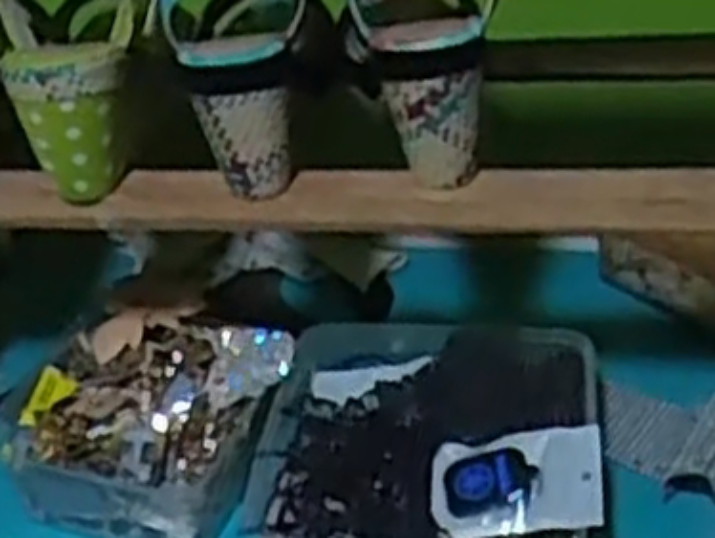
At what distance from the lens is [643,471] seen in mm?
847

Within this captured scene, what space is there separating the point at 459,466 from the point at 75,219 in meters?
0.264

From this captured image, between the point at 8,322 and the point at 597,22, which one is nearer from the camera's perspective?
the point at 597,22

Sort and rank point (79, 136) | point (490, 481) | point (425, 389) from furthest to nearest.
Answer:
point (425, 389), point (490, 481), point (79, 136)

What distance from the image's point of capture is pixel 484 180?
694mm

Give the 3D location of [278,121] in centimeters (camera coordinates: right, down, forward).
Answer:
(-4.1, -7.6, 67.6)

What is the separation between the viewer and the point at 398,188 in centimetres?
71.1

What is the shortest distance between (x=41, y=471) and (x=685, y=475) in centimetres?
39.4

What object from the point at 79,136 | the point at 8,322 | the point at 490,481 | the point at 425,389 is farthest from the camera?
the point at 8,322

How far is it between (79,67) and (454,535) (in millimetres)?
329

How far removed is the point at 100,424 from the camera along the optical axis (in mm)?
845

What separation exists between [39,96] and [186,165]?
0.377 ft

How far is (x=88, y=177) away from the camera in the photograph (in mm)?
711

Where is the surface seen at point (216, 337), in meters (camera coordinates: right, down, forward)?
(-0.094, 0.046, 0.885)

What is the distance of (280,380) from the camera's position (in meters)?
0.857

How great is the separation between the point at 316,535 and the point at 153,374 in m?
0.180

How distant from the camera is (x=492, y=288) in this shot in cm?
104.8

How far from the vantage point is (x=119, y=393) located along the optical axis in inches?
34.26

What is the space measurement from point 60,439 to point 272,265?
0.886 ft

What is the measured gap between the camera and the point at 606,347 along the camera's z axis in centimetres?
93.2

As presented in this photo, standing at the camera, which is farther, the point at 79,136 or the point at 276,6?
the point at 276,6

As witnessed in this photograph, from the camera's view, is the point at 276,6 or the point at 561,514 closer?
the point at 561,514

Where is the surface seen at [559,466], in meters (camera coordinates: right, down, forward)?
(0.112, 0.110, 0.762)
